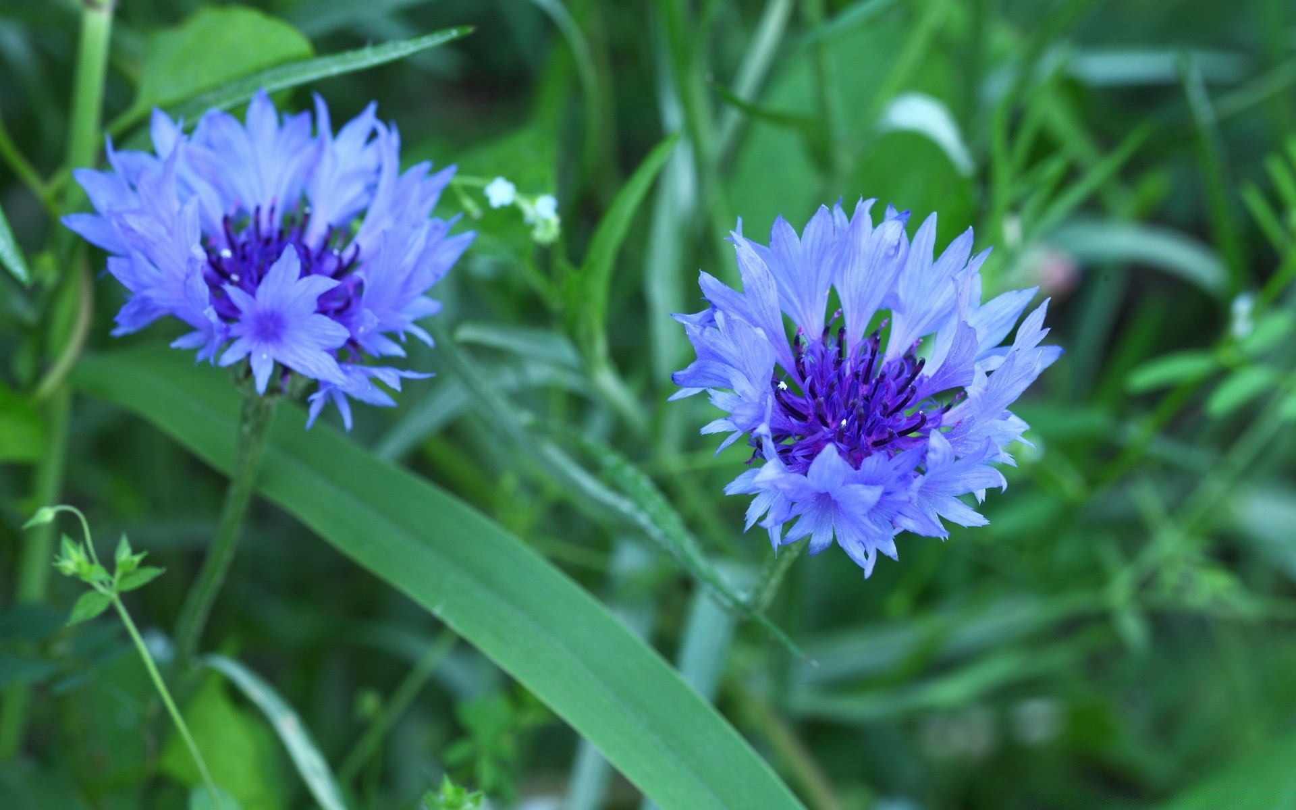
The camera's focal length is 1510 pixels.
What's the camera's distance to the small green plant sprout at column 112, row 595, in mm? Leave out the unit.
168

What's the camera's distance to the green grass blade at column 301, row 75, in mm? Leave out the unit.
186

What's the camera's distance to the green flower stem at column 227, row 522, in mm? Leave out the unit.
182

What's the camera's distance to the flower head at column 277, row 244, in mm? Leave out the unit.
184

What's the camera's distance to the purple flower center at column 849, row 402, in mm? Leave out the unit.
167

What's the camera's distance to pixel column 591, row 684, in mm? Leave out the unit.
184

